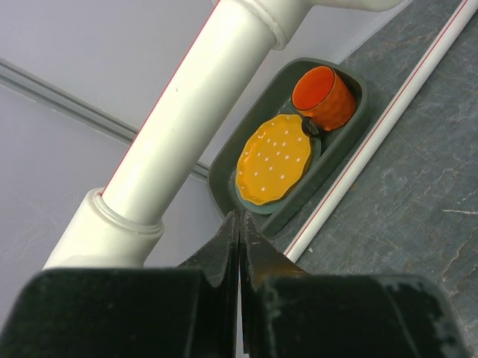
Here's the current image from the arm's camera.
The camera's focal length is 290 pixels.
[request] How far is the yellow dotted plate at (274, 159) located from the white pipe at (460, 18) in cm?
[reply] 36.8 centimeters
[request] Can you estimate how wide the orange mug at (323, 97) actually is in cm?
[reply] 8.8 centimeters
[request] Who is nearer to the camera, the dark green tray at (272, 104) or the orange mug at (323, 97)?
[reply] the orange mug
